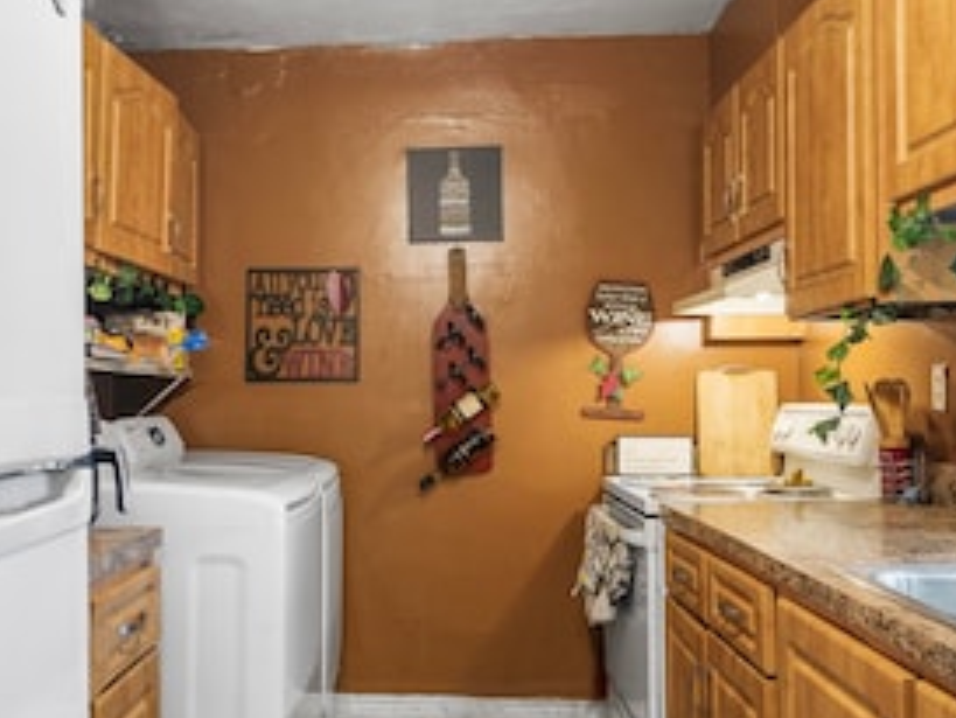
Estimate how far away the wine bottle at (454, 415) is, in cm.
332.2
